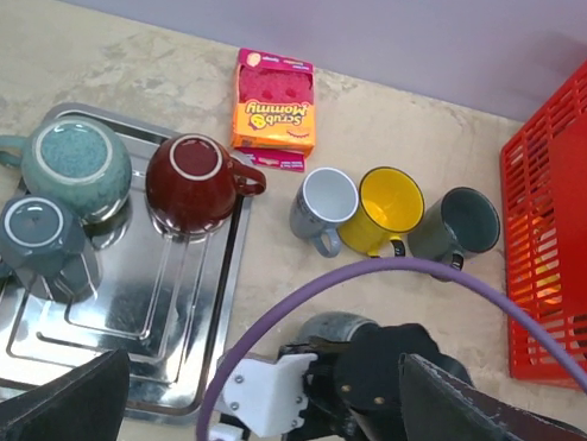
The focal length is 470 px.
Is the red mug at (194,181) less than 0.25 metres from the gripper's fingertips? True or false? False.
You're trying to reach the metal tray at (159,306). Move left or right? left
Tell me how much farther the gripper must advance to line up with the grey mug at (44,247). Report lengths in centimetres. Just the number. 21.3
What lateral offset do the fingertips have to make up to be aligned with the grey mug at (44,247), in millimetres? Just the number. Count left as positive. 202
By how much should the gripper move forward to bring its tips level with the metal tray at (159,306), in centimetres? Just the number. 25.6
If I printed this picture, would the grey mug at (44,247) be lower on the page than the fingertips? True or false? False.
